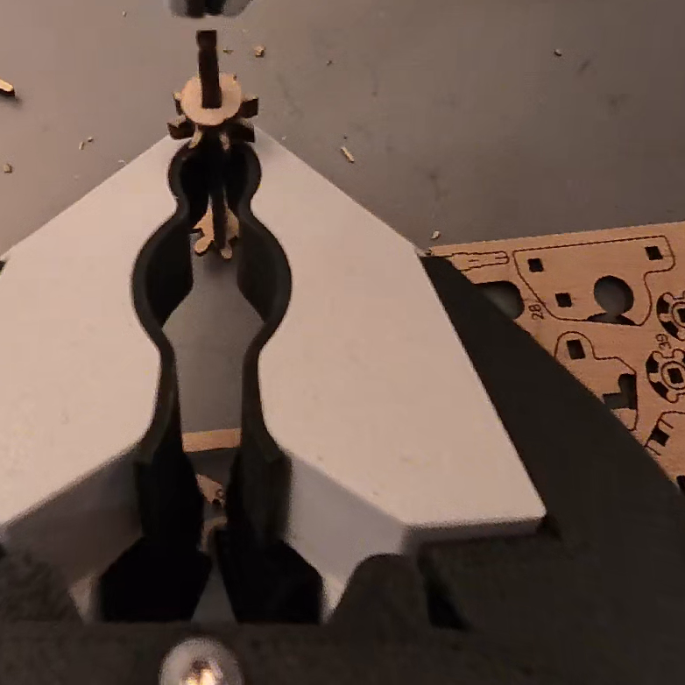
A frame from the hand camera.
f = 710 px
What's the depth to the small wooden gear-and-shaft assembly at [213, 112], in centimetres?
10.6 cm
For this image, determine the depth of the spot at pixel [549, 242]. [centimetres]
18.2 cm
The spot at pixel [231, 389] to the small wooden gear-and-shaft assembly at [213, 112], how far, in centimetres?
7.3 cm
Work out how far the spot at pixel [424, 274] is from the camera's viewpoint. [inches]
3.8 in
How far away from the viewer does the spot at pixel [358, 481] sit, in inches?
2.9 in
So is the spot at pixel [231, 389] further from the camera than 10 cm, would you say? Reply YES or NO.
YES
